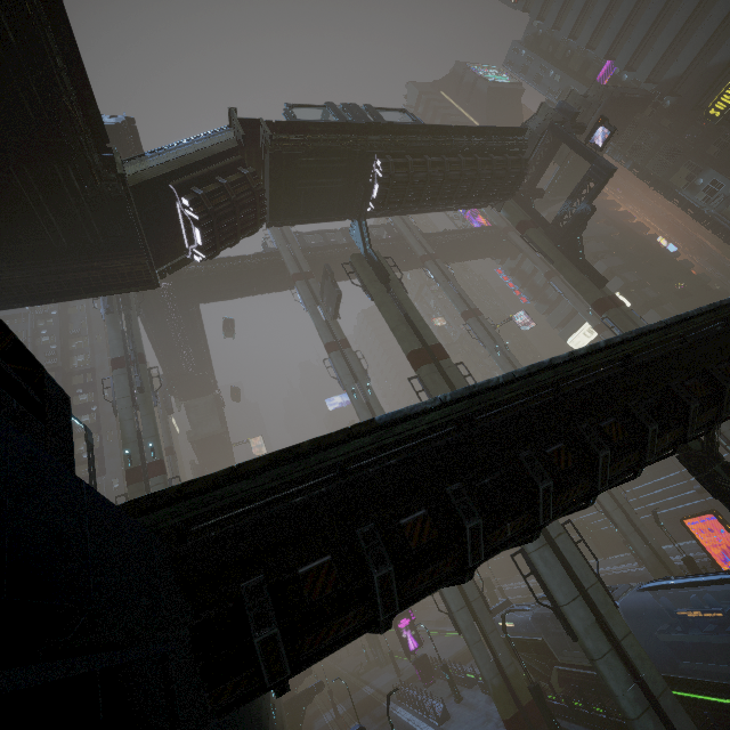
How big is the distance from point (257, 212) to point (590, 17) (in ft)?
162

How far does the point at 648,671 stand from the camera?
13.3 metres

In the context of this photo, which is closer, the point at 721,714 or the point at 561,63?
the point at 721,714

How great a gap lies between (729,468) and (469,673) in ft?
117

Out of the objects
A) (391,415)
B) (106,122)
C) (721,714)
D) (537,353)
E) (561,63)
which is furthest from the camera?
(537,353)

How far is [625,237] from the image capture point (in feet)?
177

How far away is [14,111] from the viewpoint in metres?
11.0

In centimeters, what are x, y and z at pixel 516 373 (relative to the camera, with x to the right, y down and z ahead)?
(211, 12, 509)

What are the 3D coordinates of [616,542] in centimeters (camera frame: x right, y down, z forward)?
(2987, 2106, 4334)

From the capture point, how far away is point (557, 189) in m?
44.9

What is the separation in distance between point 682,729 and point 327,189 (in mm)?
27504

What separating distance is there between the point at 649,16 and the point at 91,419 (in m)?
73.9

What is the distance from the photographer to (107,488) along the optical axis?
39438 millimetres

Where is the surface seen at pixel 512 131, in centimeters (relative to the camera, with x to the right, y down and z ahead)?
(988, -1560, 2441)

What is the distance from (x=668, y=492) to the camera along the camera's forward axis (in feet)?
120

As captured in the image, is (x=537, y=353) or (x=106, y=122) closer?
(x=106, y=122)

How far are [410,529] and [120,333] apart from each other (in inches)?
1232

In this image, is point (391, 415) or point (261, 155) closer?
point (391, 415)

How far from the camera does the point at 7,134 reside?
1137 centimetres

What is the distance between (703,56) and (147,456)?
58.3 m

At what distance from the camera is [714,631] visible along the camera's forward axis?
13.8 meters

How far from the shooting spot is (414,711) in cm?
3034

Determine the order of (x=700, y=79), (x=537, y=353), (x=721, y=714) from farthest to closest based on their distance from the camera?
(x=537, y=353)
(x=700, y=79)
(x=721, y=714)
